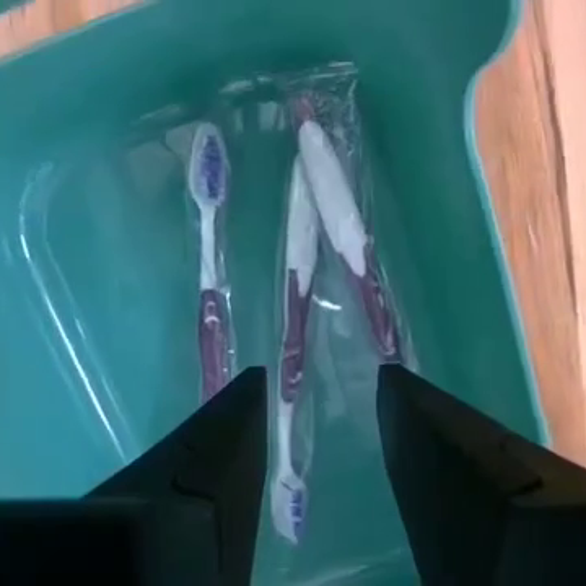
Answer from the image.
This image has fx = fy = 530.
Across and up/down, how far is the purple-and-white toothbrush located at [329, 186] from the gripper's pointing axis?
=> 0.7 cm to the right, 2.4 cm up.
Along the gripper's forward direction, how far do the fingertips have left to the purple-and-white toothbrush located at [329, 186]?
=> 10.1 cm.
